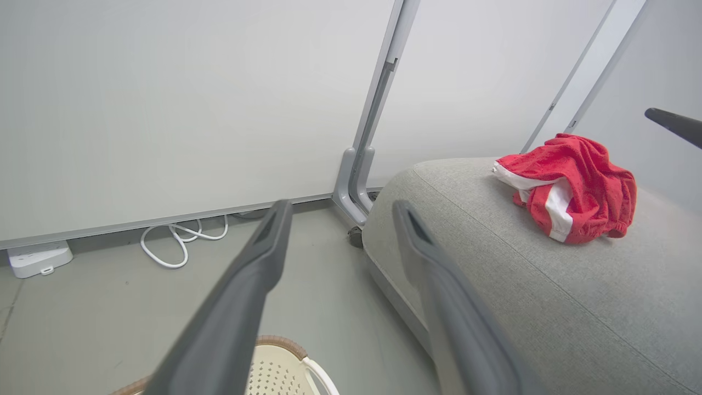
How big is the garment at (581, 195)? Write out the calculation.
Real size ≈ 17.8 cm
Opposite edges: (534, 148), (621, 236)
Size in the image = √((621 - 534)² + (236 - 148)²) = 124 px
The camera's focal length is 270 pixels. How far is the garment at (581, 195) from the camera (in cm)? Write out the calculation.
Depth = focal length × real size / size in the image = 270 × 17.8 / 124 = 38.8 cm
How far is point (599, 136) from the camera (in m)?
1.129
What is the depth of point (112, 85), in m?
0.416
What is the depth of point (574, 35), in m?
1.031
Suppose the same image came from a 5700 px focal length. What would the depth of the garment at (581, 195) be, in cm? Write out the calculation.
Depth = focal length × real size / size in the image = 5700 × 17.8 / 124 = 818.2 cm
